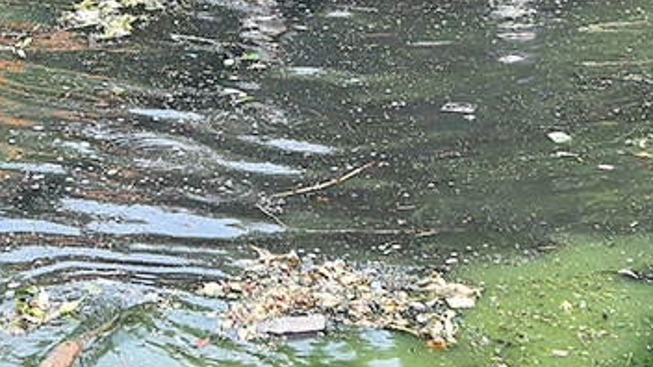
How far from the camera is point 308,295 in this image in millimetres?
5706

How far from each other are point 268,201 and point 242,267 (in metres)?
0.59

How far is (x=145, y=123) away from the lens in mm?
7096

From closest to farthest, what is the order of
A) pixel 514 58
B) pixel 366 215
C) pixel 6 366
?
pixel 6 366, pixel 366 215, pixel 514 58

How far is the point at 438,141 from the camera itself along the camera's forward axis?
6.99m

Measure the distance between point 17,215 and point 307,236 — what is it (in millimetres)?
1160

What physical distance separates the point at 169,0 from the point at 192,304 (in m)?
3.29

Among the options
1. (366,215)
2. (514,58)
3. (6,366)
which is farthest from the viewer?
(514,58)

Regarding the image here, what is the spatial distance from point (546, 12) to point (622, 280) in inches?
113

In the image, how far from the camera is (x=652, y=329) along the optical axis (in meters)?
5.66

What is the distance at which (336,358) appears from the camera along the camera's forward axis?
540 cm

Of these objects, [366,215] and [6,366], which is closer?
[6,366]

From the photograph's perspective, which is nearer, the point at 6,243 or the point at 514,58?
the point at 6,243

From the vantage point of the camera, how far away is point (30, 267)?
19.2 ft

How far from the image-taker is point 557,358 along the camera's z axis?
17.9ft

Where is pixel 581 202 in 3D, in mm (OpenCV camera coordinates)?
(1022, 76, 6504)

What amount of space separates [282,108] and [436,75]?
33.4 inches

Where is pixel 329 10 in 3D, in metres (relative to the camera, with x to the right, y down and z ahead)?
(0.02, -0.94, 8.57)

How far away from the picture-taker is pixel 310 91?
750cm

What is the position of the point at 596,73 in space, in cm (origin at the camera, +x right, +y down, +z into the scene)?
(129, -53, 773)

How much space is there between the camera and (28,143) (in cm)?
688

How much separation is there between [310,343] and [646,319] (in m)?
1.20

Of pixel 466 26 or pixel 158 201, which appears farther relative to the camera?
pixel 466 26
